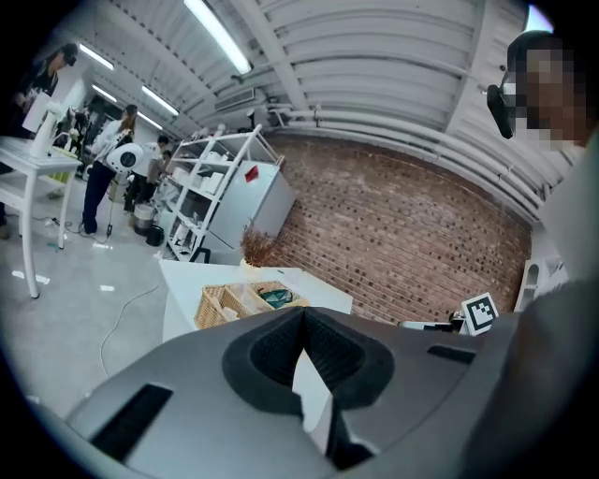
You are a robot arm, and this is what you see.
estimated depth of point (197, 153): 256 centimeters.
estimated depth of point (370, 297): 129 centimeters.
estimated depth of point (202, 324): 23 centimeters.
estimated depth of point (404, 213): 133 centimeters.
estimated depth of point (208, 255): 102 centimeters.
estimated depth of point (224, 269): 59 centimeters.
